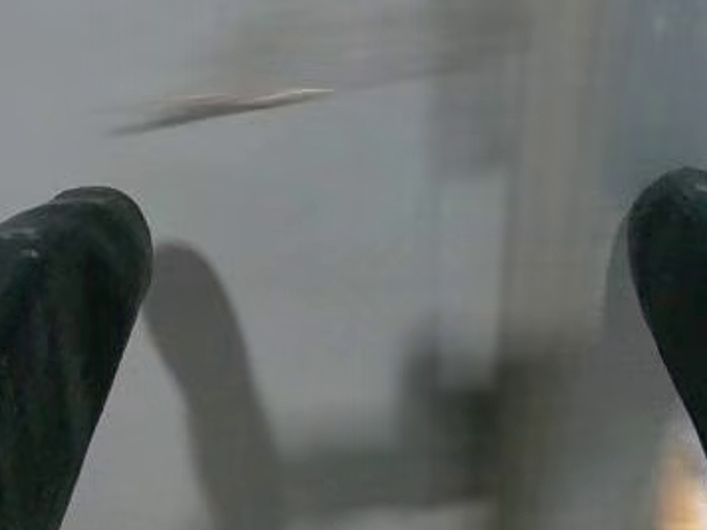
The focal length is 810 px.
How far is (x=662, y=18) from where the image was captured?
98 mm

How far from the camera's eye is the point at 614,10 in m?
0.098

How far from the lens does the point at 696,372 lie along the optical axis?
91 mm

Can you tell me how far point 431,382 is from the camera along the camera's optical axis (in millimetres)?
160

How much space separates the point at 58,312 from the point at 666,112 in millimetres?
79

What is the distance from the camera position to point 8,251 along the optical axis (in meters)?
0.074

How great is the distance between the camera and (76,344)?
0.081 metres

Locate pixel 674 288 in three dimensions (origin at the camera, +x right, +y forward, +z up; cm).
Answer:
(3.7, 9.3, -0.3)

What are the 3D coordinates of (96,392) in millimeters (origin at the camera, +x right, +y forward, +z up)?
(-28, 89, -14)

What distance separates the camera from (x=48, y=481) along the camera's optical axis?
77 mm

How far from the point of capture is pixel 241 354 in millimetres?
158

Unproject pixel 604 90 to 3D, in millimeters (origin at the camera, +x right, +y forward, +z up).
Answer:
(32, 102, 22)

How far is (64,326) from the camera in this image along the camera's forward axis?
77 mm
